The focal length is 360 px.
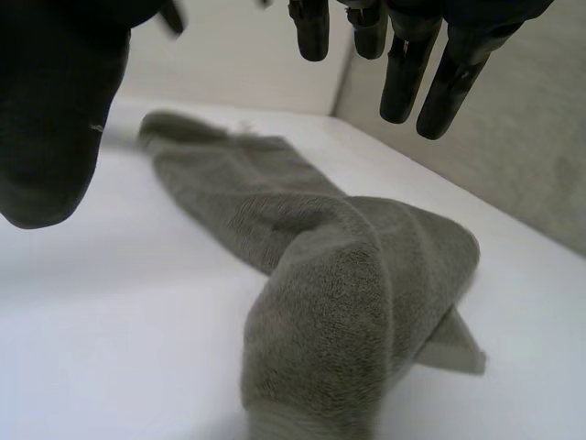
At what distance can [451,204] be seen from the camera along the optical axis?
631 millimetres

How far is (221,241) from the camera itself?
370 millimetres

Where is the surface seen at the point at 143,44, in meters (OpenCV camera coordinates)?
(-0.282, -0.332, 0.690)

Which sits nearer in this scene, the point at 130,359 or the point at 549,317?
the point at 130,359

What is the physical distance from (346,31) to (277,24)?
8.12 inches

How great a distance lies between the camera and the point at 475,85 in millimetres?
681

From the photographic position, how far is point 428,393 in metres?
0.282

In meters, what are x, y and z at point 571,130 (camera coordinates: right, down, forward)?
(0.441, -0.135, 0.559)

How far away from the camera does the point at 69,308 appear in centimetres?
26.7

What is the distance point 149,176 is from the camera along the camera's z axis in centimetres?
45.7

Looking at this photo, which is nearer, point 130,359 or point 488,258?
point 130,359

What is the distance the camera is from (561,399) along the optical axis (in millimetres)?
306

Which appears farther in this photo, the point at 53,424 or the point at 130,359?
the point at 130,359

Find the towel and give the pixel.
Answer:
(348,275)

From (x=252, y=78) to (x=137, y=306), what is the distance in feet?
2.269

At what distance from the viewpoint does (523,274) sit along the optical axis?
474mm

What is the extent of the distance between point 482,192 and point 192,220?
1.833 ft

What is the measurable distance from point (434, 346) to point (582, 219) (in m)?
0.429
